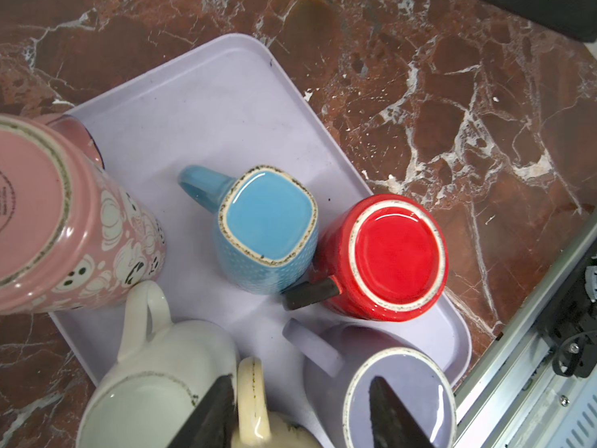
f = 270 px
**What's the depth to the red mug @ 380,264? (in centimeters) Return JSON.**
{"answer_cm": 18.0}

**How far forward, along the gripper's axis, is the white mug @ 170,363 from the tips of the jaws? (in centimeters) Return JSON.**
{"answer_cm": 3.4}

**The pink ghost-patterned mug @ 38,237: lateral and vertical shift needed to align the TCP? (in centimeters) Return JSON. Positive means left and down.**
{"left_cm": 11.3, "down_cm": -3.6}

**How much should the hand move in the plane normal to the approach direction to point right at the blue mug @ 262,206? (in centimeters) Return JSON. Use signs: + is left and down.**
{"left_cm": 2.2, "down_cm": -3.4}

